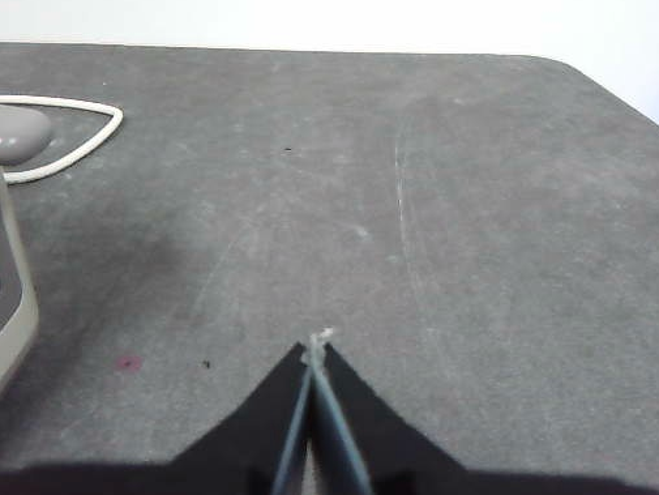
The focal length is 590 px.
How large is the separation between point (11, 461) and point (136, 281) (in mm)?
119

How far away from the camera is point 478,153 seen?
1.663 ft

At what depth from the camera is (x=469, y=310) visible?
13.08 inches

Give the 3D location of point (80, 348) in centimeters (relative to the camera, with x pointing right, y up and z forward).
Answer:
(-12.2, -4.9, 28.8)

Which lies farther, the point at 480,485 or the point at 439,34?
the point at 439,34

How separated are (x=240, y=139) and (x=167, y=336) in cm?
24.4

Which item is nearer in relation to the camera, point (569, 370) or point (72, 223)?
point (569, 370)

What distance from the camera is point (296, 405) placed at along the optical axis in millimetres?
98

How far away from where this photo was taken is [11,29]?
0.673m

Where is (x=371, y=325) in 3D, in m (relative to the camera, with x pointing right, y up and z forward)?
(0.022, -0.042, 0.316)

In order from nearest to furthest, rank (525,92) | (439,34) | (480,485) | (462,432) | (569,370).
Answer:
(480,485) → (462,432) → (569,370) → (525,92) → (439,34)

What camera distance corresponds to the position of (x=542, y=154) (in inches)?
20.18

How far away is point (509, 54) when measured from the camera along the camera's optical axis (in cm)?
75.0

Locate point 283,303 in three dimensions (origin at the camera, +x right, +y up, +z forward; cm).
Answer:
(-2.5, -3.1, 32.6)

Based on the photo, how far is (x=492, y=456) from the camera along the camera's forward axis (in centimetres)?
25.4

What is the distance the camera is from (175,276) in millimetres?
340

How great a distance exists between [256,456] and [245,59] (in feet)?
2.148

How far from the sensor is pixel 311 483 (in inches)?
9.28

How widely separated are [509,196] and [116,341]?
29.9 cm

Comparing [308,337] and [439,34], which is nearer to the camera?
[308,337]

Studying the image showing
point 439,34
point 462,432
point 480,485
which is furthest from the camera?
point 439,34

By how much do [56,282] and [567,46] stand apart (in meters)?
0.673

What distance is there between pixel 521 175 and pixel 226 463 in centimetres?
44.3
